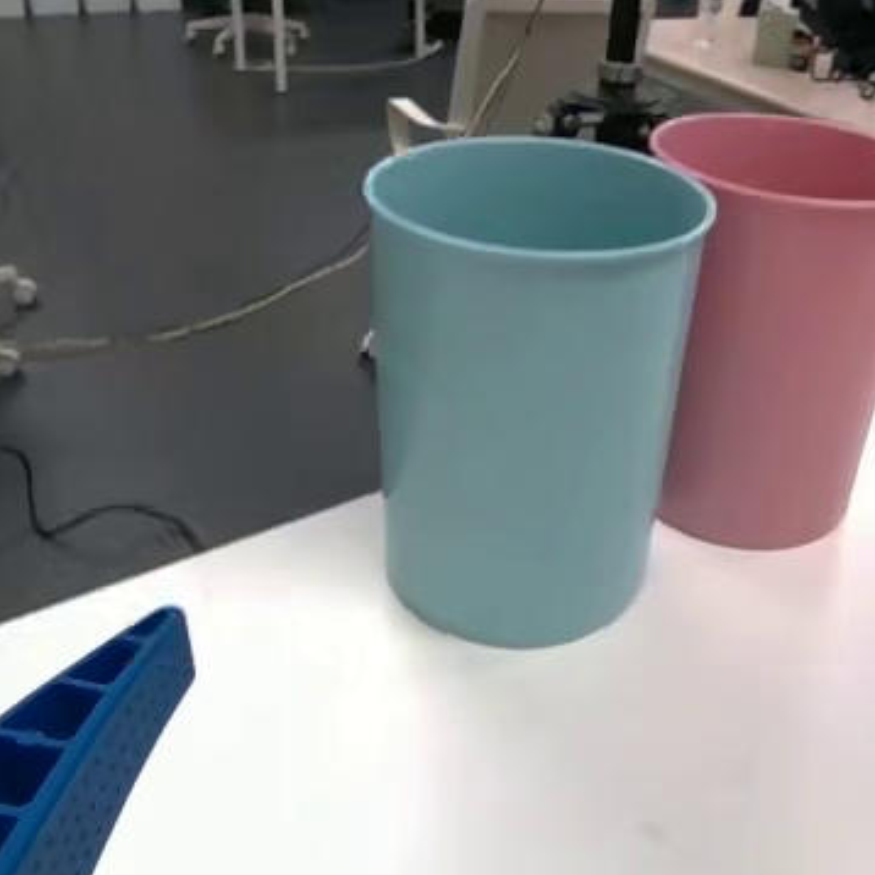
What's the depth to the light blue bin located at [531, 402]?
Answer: 41.6 centimetres.
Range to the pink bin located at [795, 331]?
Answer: 50.0 centimetres.
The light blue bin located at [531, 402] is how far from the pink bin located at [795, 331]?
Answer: 16.2 centimetres.
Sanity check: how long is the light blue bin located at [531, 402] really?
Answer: 26.8 centimetres.
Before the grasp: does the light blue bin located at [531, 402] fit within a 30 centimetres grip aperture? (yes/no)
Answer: Yes.
